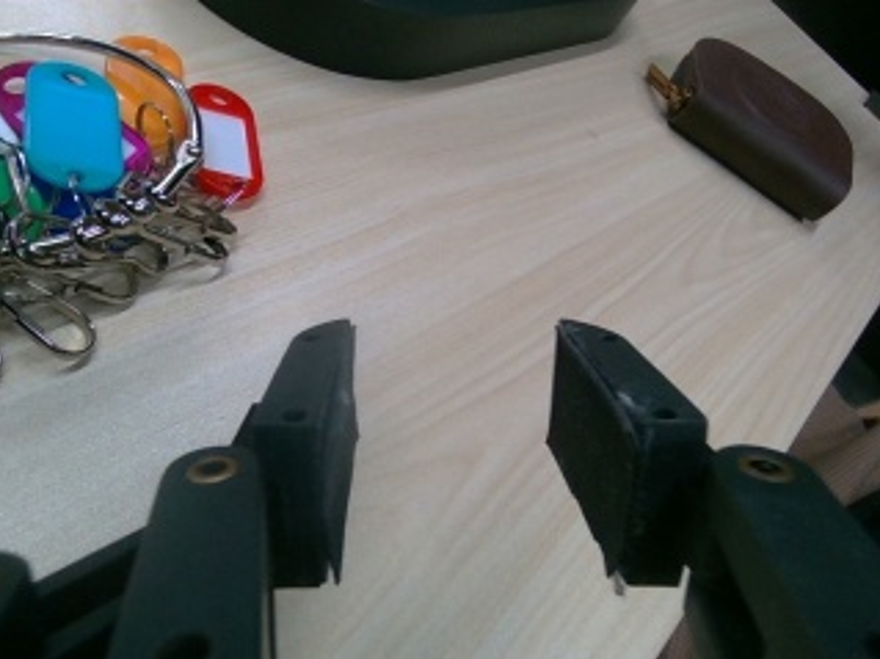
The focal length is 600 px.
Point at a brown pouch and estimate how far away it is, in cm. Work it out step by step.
Position in the image: (743, 114)
Edge pixels: (680, 67), (848, 188)
Span in the image = sqrt((848 - 680)**2 + (188 - 67)**2) = 207 px
Real span ~ 10.5 cm
Depth = focal length * real span / span in the image = 600 * 10.5 / 207 = 30.4 cm
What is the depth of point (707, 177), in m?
0.30
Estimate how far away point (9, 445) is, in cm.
12.0
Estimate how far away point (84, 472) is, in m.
0.12
